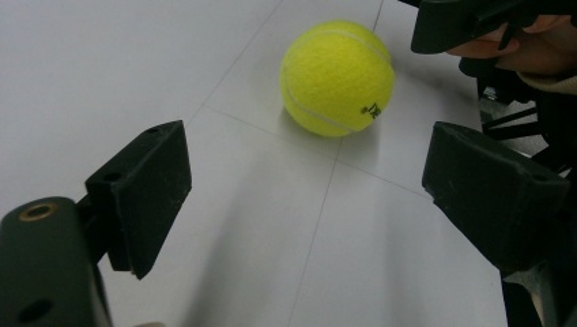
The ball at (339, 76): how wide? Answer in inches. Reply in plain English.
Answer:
In reality, the ball at (339, 76) is 2.5 inches wide.
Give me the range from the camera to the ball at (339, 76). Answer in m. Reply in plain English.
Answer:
Relative to the camera, the ball at (339, 76) sits at a depth of 0.147 metres.
